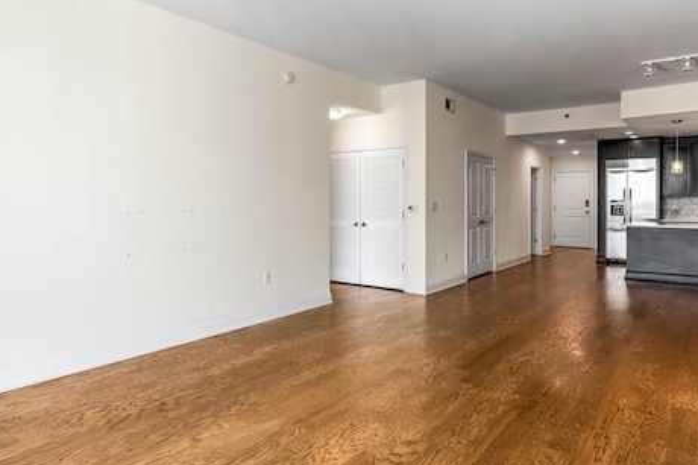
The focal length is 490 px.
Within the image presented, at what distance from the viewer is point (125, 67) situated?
12.4 ft

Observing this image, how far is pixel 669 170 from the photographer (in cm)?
895

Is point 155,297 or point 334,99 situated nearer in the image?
point 155,297

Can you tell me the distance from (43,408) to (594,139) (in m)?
9.50

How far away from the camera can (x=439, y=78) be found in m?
6.16

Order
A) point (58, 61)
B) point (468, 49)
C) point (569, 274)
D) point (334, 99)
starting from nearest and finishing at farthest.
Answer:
point (58, 61) < point (468, 49) < point (334, 99) < point (569, 274)

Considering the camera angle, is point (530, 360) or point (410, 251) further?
point (410, 251)

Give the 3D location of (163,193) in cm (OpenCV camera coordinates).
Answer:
(-156, -33, 410)

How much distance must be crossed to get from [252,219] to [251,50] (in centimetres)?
166

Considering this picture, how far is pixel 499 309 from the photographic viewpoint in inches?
220

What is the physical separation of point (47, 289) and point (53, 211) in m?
0.54

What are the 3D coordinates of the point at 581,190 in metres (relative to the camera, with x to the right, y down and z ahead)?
(5.74, -1.04, 12.02)

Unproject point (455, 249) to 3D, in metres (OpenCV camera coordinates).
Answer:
(1.57, 0.25, 7.19)

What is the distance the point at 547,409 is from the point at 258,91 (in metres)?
3.76

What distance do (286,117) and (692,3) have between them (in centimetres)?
371

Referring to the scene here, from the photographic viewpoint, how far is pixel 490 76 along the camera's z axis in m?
6.04

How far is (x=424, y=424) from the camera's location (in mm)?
2752

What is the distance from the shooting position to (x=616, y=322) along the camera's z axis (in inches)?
194

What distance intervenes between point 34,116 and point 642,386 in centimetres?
445

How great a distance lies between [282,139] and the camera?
5.18 meters

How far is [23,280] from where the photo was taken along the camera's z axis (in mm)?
3290

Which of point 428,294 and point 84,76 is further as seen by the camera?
point 428,294

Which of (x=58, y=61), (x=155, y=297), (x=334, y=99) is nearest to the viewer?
(x=58, y=61)
